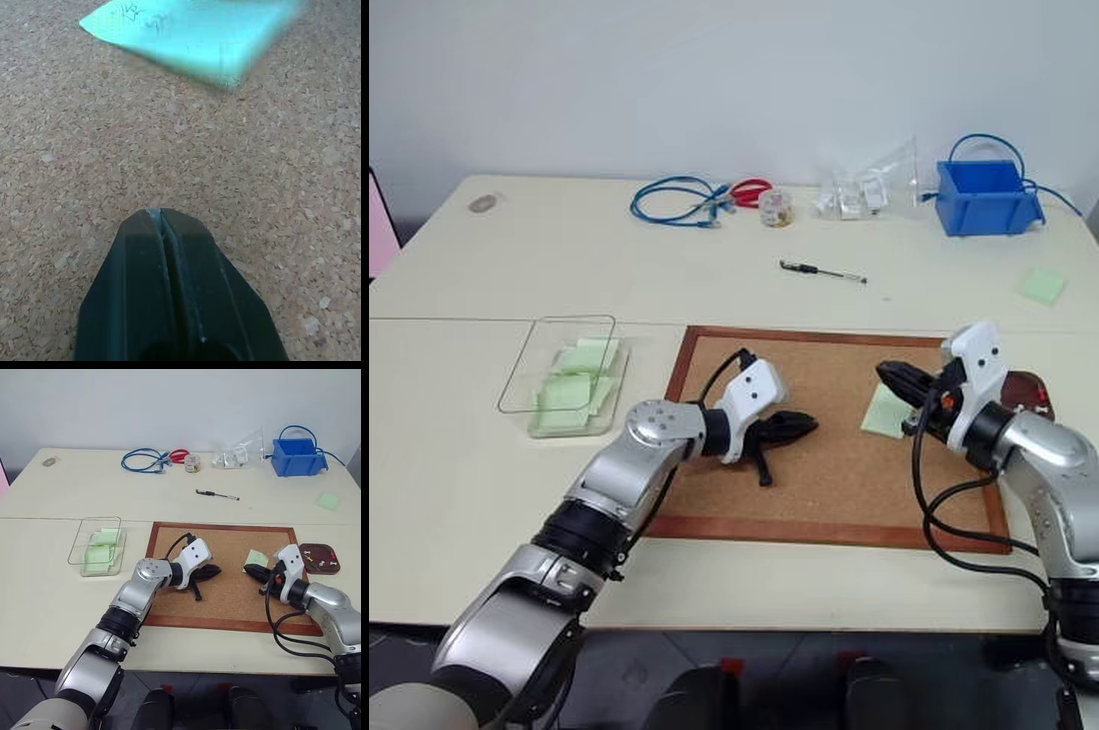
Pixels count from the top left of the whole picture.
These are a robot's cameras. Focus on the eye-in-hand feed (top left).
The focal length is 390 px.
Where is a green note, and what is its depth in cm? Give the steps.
Pixel: (192, 27)
Opposite edges: (86, 16), (275, 38)
Apparent span = sqrt((275 - 86)^2 + (38 - 16)^2) = 190 px
Actual span ≈ 7.9 cm
Distance = focal length * actual span / apparent span = 390 * 7.9 / 190 = 16.2 cm
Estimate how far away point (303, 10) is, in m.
0.160
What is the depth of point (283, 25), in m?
0.155
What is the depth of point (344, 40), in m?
0.147
